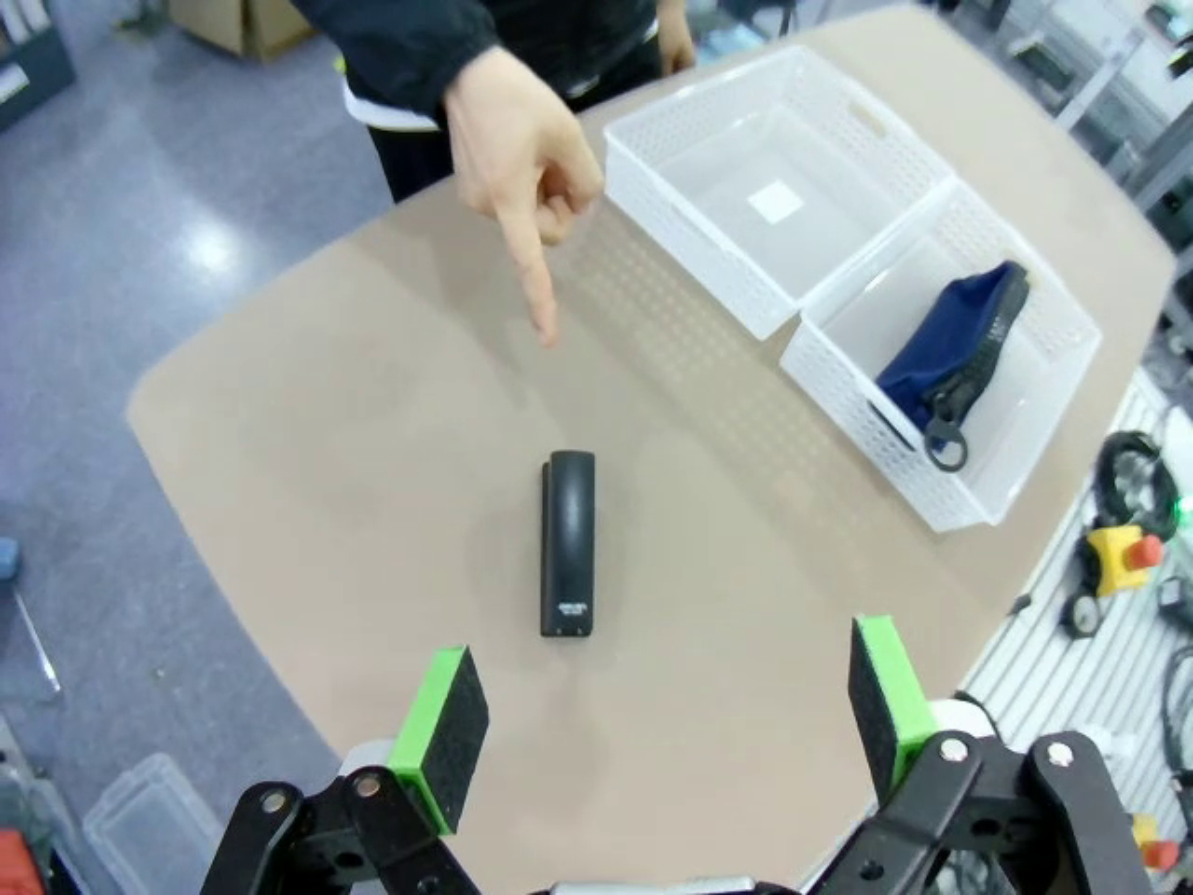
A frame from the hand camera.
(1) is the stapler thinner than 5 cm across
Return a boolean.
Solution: True
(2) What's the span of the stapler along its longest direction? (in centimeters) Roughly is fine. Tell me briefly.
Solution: It comes to about 11 cm.
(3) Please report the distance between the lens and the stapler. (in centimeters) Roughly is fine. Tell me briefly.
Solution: 41 cm or so.
